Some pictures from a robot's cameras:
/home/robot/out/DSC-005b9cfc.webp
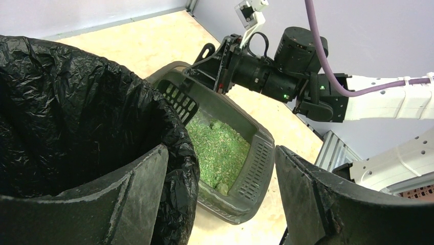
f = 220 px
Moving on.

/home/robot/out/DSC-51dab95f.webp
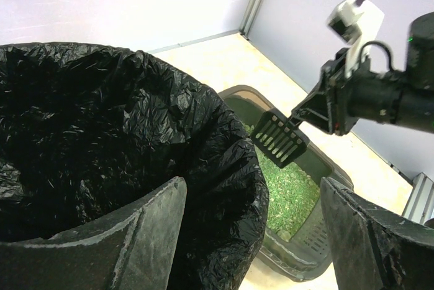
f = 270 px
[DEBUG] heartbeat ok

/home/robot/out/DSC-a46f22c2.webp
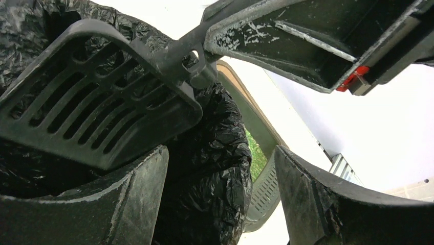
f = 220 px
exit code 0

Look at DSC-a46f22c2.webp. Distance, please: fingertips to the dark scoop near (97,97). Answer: 87 mm in a straight line.
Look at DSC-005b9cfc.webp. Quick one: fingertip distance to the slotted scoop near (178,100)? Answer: The fingertips are 388 mm from the slotted scoop near (178,100).
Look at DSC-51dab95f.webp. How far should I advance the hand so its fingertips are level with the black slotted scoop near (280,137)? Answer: 237 mm forward.
